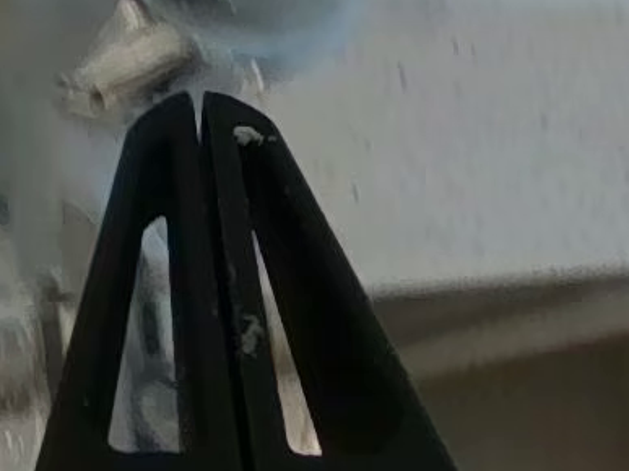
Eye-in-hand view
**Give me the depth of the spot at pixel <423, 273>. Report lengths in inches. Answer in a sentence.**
Along the camera's viewing axis, the spot at pixel <423, 273> is 12.4 inches out.

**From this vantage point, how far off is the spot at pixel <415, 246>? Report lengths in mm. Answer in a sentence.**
The camera sees the spot at pixel <415, 246> at a depth of 317 millimeters.

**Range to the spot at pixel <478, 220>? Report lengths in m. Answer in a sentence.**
The spot at pixel <478, 220> has a depth from the camera of 0.332 meters.

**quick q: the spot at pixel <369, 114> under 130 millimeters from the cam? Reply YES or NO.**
NO

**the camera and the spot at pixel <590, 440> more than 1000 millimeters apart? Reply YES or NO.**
NO

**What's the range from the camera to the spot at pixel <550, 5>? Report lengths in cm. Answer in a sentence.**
The spot at pixel <550, 5> lies at roughly 36.5 centimeters from the camera.

